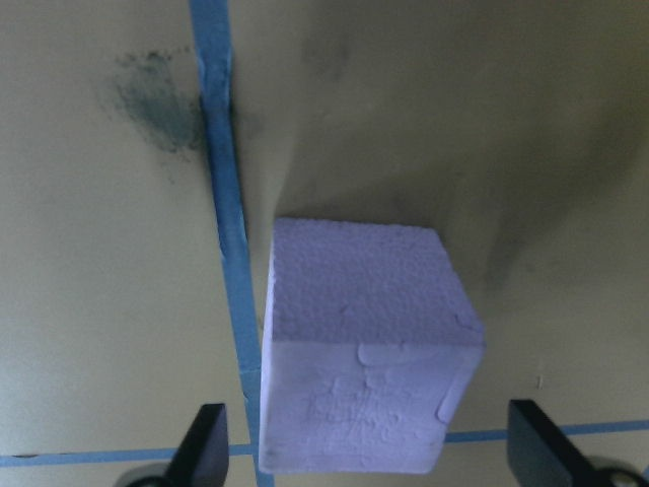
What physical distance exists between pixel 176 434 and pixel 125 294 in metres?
0.094

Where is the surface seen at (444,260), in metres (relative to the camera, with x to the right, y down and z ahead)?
(0.037, 0.006, 0.154)

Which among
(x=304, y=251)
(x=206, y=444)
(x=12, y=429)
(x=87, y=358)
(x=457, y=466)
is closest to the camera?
(x=206, y=444)

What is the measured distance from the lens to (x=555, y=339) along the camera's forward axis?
21.2cm

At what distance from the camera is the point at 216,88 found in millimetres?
137

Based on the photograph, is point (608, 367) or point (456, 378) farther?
point (608, 367)

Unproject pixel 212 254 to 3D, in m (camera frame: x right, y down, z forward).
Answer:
(-0.043, 0.005, 0.171)

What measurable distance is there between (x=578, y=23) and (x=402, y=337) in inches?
4.01

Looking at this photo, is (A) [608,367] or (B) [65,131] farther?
(A) [608,367]

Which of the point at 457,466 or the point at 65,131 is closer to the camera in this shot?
the point at 65,131

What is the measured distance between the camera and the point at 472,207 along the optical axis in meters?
0.167

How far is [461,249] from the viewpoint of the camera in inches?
7.01

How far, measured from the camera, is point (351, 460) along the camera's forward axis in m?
0.147

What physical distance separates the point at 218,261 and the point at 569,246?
134 millimetres

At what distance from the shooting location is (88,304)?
0.595 feet

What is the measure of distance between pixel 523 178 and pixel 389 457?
103mm

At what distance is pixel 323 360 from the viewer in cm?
12.0

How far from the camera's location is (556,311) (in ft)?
0.663

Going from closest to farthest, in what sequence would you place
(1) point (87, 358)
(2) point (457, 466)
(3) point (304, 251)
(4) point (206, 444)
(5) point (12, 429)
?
(4) point (206, 444) < (3) point (304, 251) < (1) point (87, 358) < (5) point (12, 429) < (2) point (457, 466)

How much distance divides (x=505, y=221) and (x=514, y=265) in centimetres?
2.3

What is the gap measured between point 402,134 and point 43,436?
0.223m

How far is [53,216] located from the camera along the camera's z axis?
0.517ft

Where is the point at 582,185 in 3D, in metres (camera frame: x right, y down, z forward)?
(0.089, -0.020, 0.165)
